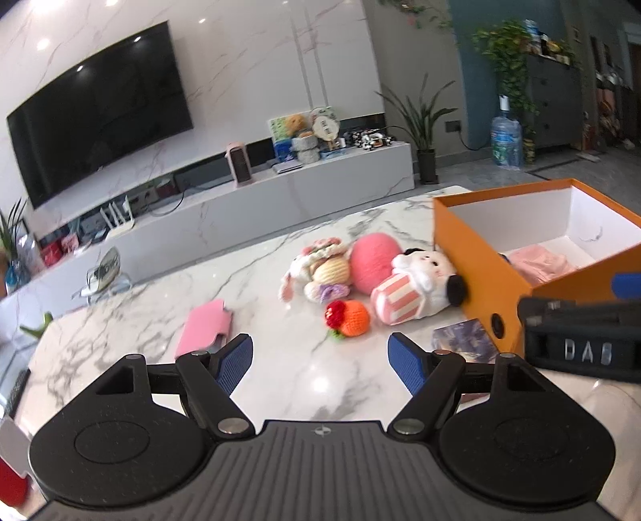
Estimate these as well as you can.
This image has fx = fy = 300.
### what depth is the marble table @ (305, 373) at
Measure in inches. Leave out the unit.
12.5

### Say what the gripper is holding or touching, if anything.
Nothing.

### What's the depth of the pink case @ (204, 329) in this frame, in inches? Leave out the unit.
14.9

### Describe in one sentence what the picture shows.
A black gripper faces a marble table with soft toys, an orange box and a pink item on it, in a living room with a television on the wall.

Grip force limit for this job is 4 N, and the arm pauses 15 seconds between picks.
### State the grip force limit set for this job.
The grip force limit is 4 N.

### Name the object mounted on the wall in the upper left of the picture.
It is a large black flat-screen television.

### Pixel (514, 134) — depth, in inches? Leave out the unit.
67.3

